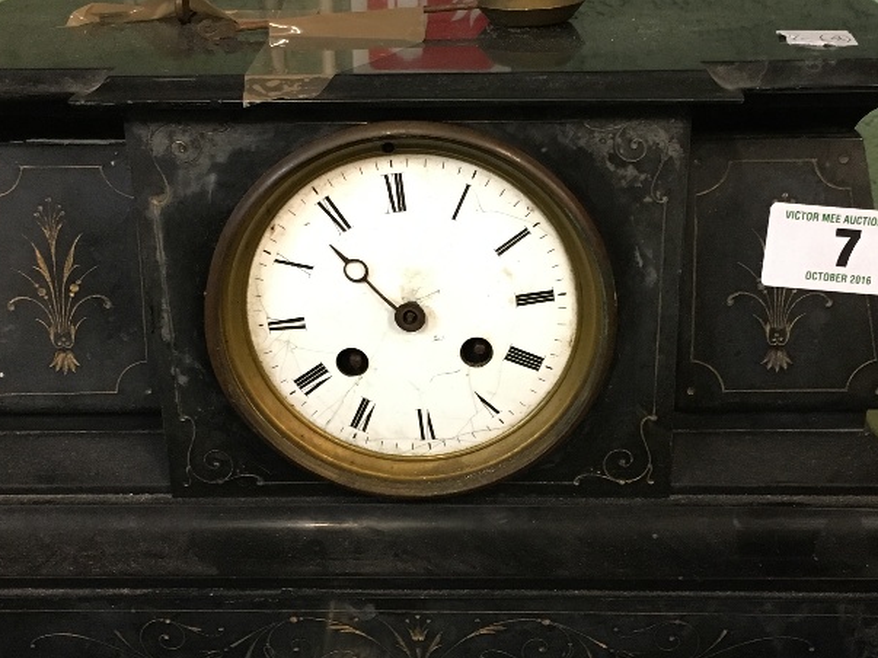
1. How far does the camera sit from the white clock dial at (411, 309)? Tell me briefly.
The white clock dial at (411, 309) has a depth from the camera of 0.584 m.
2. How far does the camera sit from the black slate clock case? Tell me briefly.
The black slate clock case has a depth from the camera of 0.600 m.
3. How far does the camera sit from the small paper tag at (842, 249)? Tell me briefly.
The small paper tag at (842, 249) has a depth from the camera of 0.596 m.
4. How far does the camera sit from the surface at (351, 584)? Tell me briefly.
The surface at (351, 584) has a depth from the camera of 0.601 m.
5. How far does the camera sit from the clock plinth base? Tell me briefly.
The clock plinth base has a depth from the camera of 0.601 m.
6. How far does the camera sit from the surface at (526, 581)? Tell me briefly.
The surface at (526, 581) has a depth from the camera of 0.599 m.
